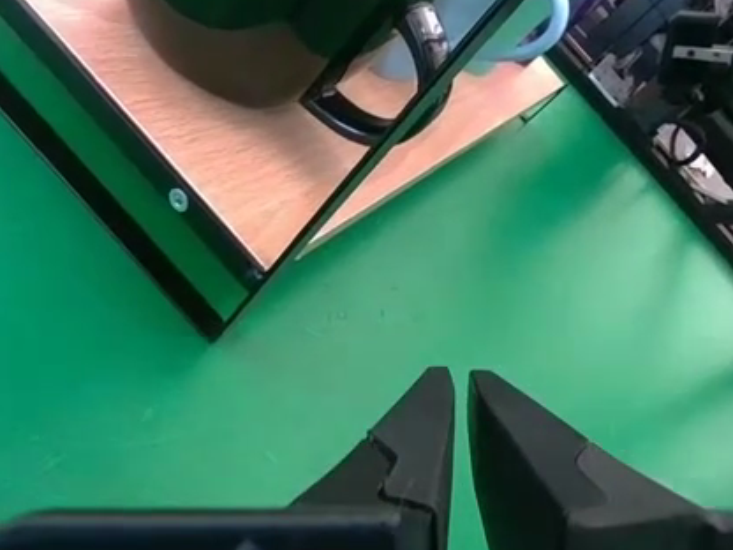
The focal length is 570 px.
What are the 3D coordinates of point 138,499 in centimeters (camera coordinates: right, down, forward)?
(-6.5, 6.4, 16.5)

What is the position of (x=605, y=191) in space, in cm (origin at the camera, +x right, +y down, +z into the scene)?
(22.8, -8.0, 53.0)

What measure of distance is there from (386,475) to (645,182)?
655 mm

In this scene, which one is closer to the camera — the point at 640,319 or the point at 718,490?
the point at 718,490

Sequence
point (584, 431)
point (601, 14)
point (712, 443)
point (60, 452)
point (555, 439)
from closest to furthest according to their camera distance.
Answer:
1. point (555, 439)
2. point (60, 452)
3. point (584, 431)
4. point (712, 443)
5. point (601, 14)

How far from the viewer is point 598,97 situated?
25.69 inches

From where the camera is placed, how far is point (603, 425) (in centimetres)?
31.6

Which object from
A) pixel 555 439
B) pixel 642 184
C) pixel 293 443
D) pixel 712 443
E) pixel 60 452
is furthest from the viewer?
pixel 642 184

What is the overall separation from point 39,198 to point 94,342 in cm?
5.4

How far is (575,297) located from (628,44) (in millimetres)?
631

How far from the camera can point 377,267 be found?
27.4 cm

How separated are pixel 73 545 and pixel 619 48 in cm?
91.7

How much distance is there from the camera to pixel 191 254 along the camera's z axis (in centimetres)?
21.8

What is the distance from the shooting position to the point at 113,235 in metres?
0.206

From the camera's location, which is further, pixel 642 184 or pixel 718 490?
pixel 642 184

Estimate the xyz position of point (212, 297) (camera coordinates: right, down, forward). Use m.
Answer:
(-0.056, 0.008, 0.215)

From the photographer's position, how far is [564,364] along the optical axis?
0.325m

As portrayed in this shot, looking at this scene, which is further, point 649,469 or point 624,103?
point 624,103

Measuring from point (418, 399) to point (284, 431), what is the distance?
0.126 meters

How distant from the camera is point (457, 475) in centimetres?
23.5

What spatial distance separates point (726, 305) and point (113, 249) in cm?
58.8

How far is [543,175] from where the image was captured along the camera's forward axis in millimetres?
465

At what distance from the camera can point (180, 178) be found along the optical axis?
18.3cm
